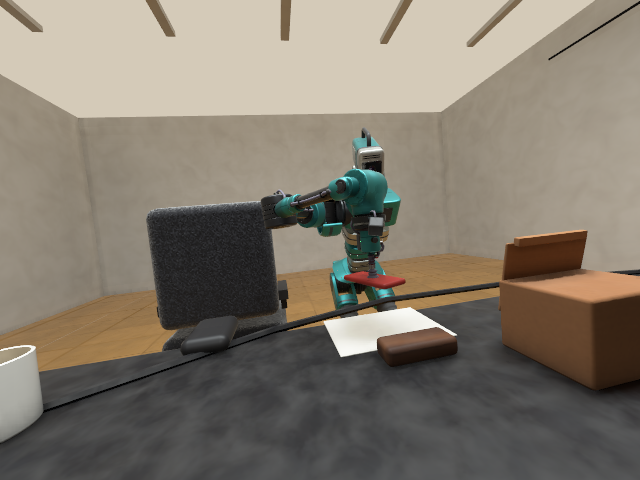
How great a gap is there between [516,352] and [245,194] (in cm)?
519.5

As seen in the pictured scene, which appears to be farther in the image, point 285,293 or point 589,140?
point 589,140

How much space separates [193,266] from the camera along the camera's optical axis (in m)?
1.000

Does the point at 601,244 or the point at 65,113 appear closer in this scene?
the point at 601,244

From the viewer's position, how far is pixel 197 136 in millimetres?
4882

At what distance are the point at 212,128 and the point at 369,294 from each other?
5.128m

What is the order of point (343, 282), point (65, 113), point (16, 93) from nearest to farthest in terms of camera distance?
point (343, 282), point (16, 93), point (65, 113)

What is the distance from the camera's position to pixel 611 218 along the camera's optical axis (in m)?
3.019

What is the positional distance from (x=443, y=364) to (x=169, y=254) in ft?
3.340

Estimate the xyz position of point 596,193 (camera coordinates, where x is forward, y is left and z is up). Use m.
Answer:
(3.135, -3.589, 0.604)

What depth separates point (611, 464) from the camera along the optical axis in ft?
0.670

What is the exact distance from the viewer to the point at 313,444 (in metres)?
0.249

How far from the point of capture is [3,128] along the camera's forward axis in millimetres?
3225

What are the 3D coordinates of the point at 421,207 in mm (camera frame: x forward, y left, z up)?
(5786, -2431, 778)

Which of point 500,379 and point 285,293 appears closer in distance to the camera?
point 500,379

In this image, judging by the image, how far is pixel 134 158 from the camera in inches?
185.26

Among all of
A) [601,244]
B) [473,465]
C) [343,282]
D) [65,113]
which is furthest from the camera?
[65,113]

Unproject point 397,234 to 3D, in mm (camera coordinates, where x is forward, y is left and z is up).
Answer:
(5709, -1832, 130)

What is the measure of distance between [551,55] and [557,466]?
209.83 inches

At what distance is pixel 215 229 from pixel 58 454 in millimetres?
807

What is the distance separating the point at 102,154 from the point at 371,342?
6.222 metres

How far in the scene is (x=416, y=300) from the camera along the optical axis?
2801 millimetres

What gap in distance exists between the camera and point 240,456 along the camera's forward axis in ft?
0.799
